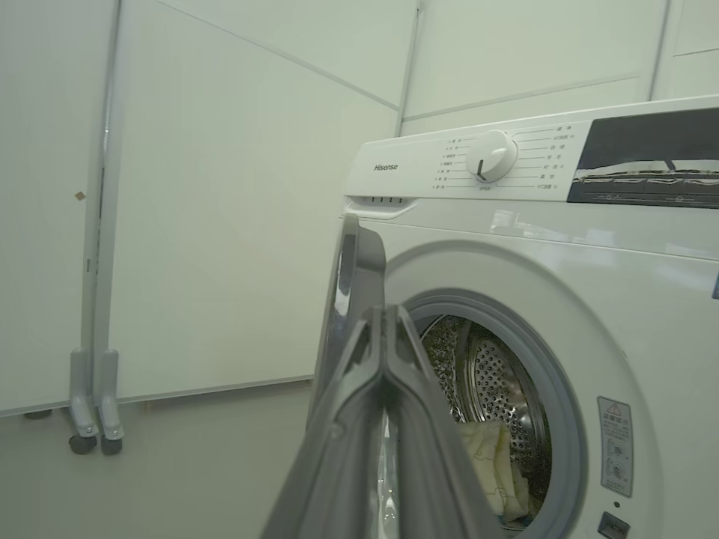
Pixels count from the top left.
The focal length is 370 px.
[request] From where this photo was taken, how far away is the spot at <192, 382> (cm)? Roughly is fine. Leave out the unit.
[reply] 127
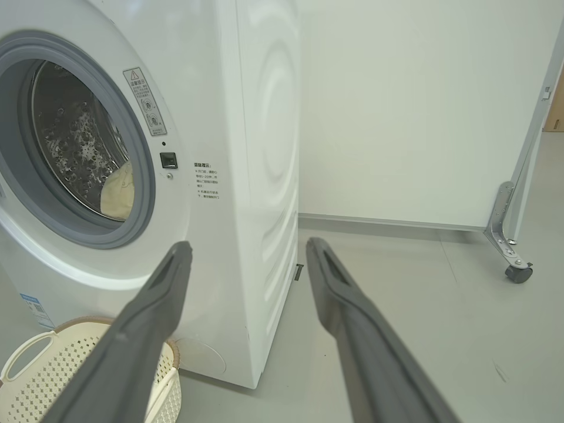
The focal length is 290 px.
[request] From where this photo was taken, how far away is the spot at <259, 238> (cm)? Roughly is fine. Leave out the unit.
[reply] 46
